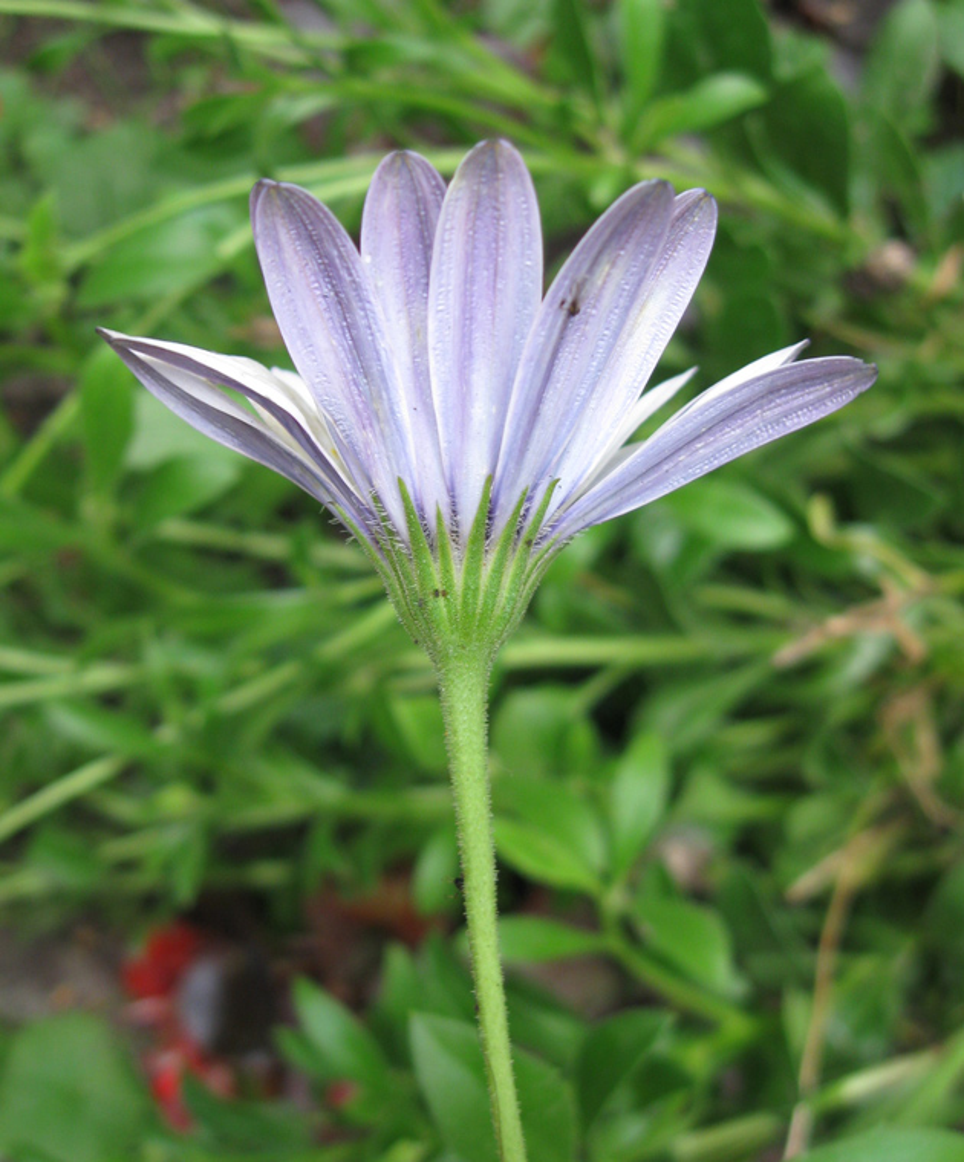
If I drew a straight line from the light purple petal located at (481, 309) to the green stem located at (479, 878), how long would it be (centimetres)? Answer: 4.1 centimetres
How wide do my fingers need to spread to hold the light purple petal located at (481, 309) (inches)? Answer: 0.3 inches
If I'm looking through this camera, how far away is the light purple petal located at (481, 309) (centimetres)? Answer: 12.0 centimetres
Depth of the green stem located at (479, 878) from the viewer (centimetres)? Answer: 11.4 centimetres
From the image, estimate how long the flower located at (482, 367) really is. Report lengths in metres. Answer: 0.056 metres
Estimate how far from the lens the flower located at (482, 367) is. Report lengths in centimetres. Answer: 12.1 centimetres
